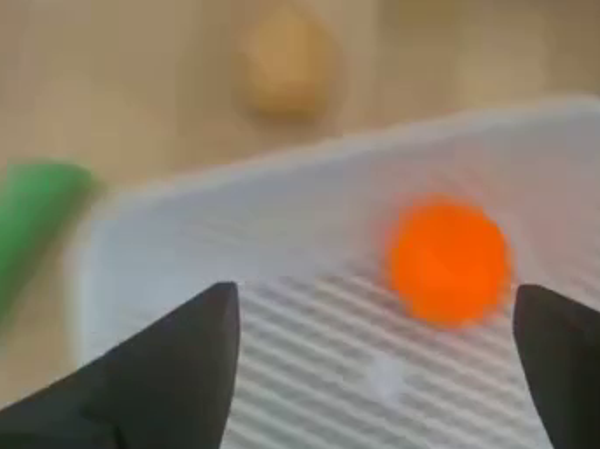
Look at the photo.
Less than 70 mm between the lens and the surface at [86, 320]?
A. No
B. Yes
A

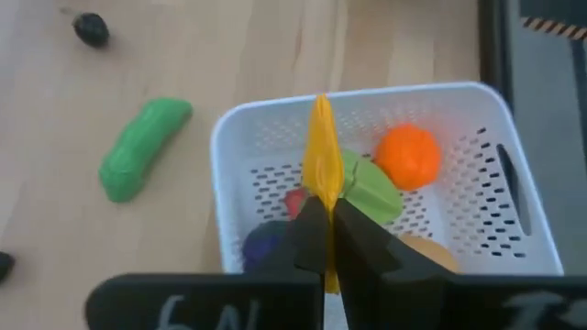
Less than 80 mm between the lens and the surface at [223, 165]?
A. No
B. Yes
A

